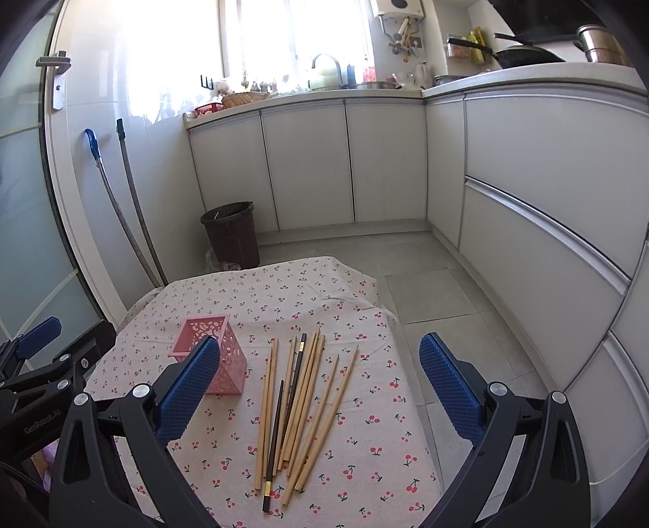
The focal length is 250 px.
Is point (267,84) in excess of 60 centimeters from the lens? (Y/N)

Y.

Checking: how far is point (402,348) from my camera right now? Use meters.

Roughly 0.676 meters.

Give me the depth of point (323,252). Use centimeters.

Roughly 124.0 centimeters.

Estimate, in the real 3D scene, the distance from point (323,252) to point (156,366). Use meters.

Roughly 0.964 meters.

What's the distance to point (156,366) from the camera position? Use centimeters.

Roughly 36.9 centimeters.

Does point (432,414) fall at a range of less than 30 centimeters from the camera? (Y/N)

N.

